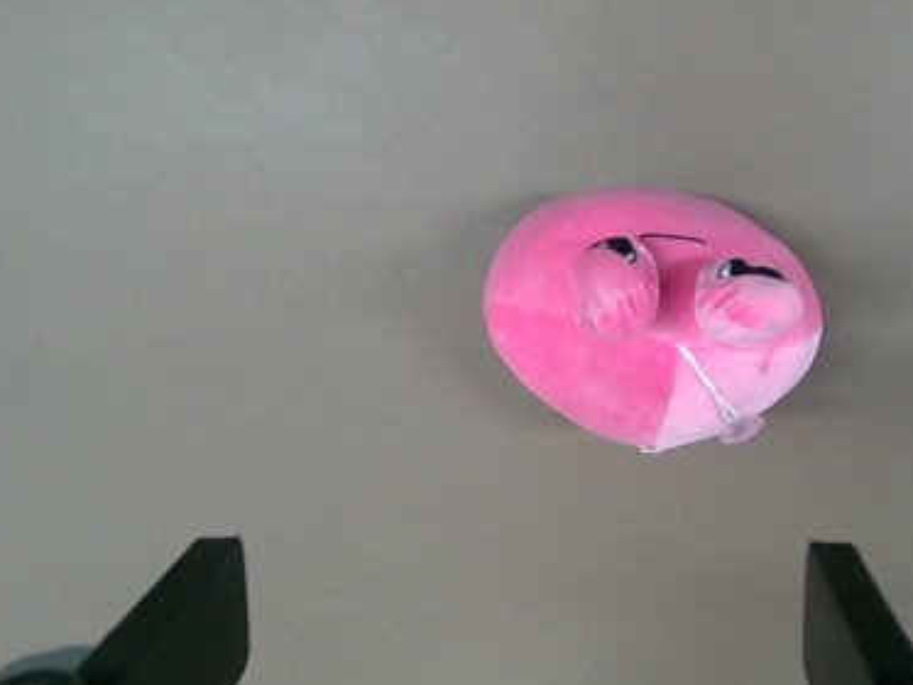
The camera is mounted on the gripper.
<question>For a two-finger grasp, how wide is the plush? Report lengths in inches. Digits only.</question>
<answer>6.6</answer>
